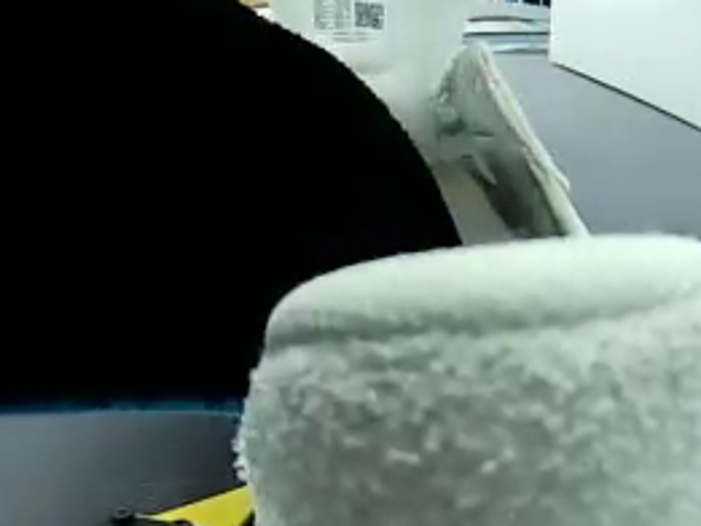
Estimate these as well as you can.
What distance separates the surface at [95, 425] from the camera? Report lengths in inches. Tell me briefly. Close to 7.7 inches.
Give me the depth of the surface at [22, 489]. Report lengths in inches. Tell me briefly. Around 6.6 inches.
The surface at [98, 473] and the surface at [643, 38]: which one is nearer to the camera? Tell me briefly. the surface at [98, 473]
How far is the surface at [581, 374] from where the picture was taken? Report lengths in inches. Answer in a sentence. The surface at [581, 374] sits about 1.8 inches away.
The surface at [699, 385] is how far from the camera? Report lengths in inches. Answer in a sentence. It's 1.8 inches away.
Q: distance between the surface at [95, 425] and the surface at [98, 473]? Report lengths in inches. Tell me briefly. 1.0 inches
